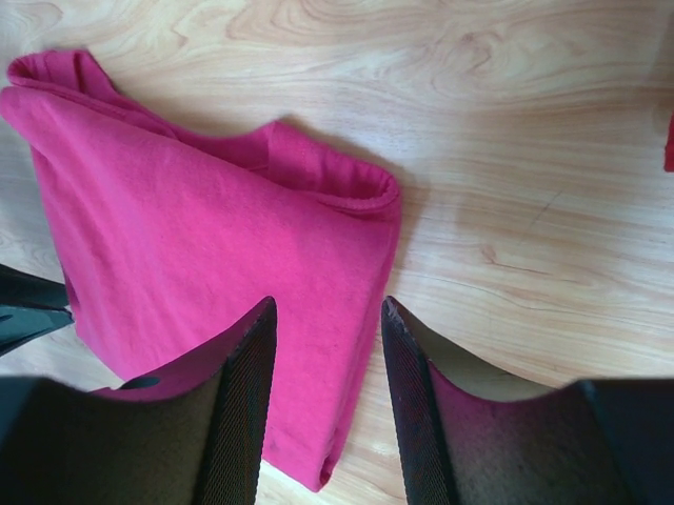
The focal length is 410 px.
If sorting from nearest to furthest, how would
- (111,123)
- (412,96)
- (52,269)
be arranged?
(412,96), (111,123), (52,269)

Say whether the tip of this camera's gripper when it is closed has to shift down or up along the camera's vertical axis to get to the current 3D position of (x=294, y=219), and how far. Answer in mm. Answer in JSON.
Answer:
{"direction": "up", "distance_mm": 33}

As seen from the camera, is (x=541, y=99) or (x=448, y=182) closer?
(x=541, y=99)

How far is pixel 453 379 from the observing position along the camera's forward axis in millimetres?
76

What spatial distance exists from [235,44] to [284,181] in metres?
0.063

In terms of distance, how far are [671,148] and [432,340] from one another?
0.091 m

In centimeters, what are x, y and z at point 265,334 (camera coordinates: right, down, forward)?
(-1.9, 2.4, 11.9)

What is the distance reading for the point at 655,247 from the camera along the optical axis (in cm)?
13.5

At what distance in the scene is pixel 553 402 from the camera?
0.039 m

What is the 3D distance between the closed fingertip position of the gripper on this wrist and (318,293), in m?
0.033

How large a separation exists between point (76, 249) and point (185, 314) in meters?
0.098

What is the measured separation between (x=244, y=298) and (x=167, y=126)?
0.327ft

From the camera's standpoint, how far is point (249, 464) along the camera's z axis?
0.098 meters

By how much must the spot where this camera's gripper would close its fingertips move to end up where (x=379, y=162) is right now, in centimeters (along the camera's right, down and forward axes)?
(2.1, -5.7, 2.0)

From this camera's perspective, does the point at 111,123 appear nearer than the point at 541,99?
No

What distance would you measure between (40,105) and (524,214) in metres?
0.246

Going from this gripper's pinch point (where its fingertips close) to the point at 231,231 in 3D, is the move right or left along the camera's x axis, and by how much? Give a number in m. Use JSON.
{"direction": "left", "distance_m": 0.045}

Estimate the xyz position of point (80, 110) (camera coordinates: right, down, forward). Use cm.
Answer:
(-13.1, -7.3, 21.0)

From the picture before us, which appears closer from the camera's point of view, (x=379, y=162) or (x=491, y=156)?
(x=491, y=156)

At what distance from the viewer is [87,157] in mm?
210

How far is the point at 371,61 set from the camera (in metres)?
0.152

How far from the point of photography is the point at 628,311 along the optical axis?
0.148m

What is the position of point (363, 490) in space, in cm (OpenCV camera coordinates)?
(2.3, 17.3, 29.1)

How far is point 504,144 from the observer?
14.3 centimetres

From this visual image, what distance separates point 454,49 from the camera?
0.137 m

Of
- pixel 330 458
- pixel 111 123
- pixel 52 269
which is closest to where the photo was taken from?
pixel 111 123
